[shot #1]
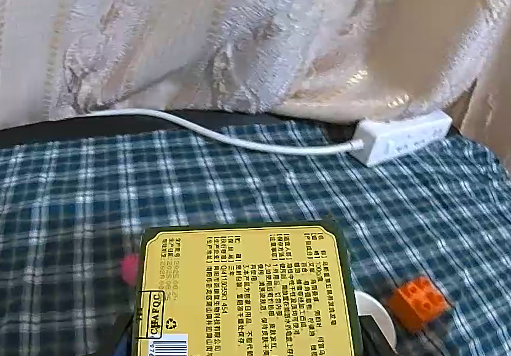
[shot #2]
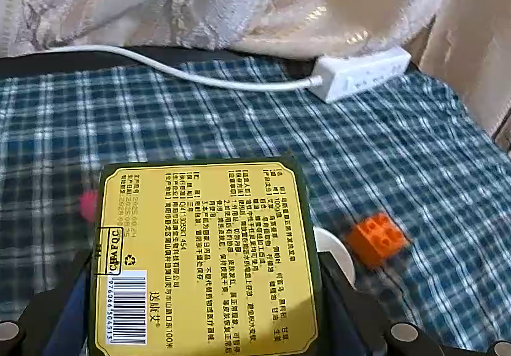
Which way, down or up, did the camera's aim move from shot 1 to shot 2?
down
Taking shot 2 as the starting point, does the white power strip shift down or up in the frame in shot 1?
down
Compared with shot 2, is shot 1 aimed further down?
no
